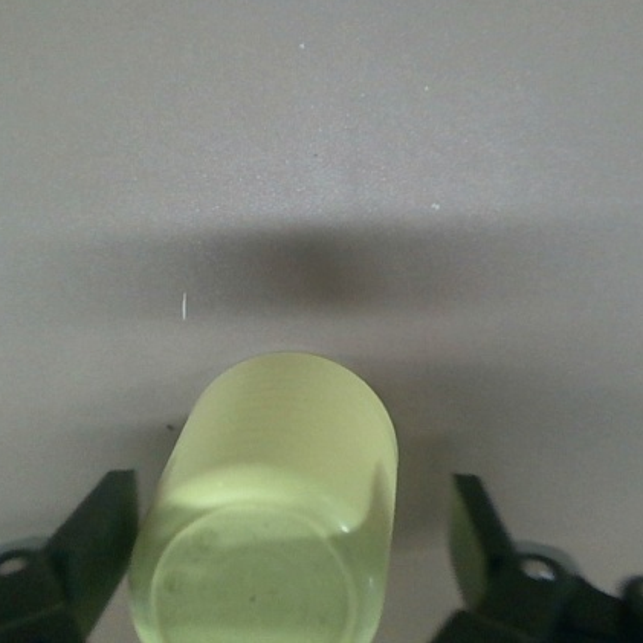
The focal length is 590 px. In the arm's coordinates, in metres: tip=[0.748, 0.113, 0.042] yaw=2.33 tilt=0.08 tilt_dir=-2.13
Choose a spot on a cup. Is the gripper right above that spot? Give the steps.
Cup: at (283, 428)
Going straight down, the gripper lands at: (299, 493)
Gap right in the image ≈ -0.003 m
Gap up in the image ≈ 0.023 m
Image right, in the arm's axes = (cos(yaw), sin(yaw)) = (cos(2.33), sin(2.33)) = (-0.688, 0.725)
Image up, in the arm's axes = (-sin(yaw), cos(yaw)) = (-0.725, -0.688)
Move = gap right × image right + gap up × image up = -0.003 × (-0.688, 0.725) + 0.023 × (-0.725, -0.688) = (-0.015, -0.018) m
New position = tip + move = (0.748, 0.113) + (-0.015, -0.018) = (0.733, 0.095) m
Length of the move = √((-0.015)² + (-0.018)²) = 0.023 m
Lined up (within 0.02 m)? 0.023 ≥ 0.02, so no
